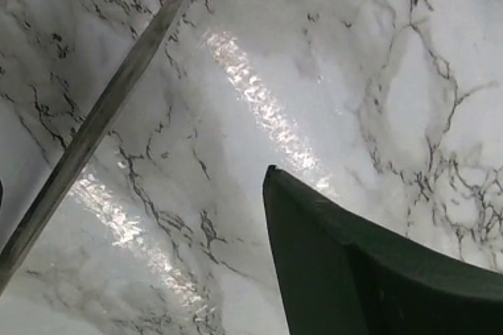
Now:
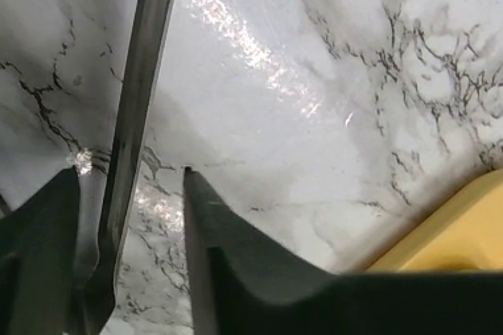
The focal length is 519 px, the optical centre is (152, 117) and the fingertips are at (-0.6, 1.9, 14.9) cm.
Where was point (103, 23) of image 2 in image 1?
[195, 112]
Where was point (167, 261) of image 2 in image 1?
[203, 321]
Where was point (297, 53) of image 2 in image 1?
[347, 162]
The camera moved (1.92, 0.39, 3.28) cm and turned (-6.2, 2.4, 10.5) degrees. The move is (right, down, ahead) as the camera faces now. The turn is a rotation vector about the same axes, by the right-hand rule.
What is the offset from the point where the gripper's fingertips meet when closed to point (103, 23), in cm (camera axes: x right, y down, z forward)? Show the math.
In image 1: (195, 112)
Lens distortion: small
Corrected for the turn = (195, 112) rotated by (6.2, -2.4, -10.5) degrees = (167, 50)
Parallax in x = 167 - 103 = 64 px
Pixels from centre = 167 - 152 = 15 px
Depth = (focal length * move right - pixels from centre * move ahead) / parallax = (519 * 1.92 - 15 * 3.28) / 64 = (996.48 - 49.2) / 64 = 947.28 / 64 = 14.8 cm
Right of the camera = (x - centre x) * depth / focal length = (103 - 152) * 14.8 / 519 = -1.4 cm
Down from the camera = (y - centre y) * depth / focal length = (23 - 117) * 14.8 / 519 = -2.7 cm
From the fingertips = (right, down, depth) - fingertips = (-1.4, -2.7, 14.8) - (-0.6, 1.9, 14.9) = (-0.8, -4.6, -0.1) cm
Would closing now pinch that exact spot? no
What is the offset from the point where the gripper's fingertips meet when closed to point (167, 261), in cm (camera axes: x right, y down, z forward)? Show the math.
In image 1: (203, 321)
Lens distortion: small
Corrected for the turn = (203, 321) rotated by (6.2, -2.4, -10.5) degrees = (210, 248)
Parallax in x = 210 - 167 = 43 px
Pixels from centre = 210 - 152 = 58 px
Depth = (focal length * move right - pixels from centre * move ahead) / parallax = (519 * 1.92 - 58 * 3.28) / 43 = (996.48 - 190.24) / 43 = 806.24 / 43 = 18.7 cm
Right of the camera = (x - centre x) * depth / focal length = (167 - 152) * 18.7 / 519 = 0.5 cm
Down from the camera = (y - centre y) * depth / focal length = (261 - 117) * 18.7 / 519 = 5.2 cm
From the fingertips = (right, down, depth) - fingertips = (0.5, 5.2, 18.7) - (-0.6, 1.9, 14.9) = (1.1, 3.3, 3.8) cm
Would closing now pinch that exact spot? no
